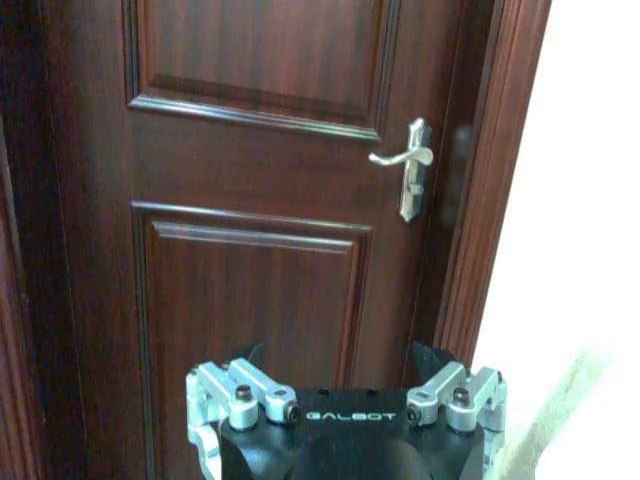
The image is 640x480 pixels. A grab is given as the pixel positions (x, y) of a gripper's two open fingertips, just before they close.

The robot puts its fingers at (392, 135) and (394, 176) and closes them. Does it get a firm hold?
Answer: Yes

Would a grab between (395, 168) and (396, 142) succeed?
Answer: Yes

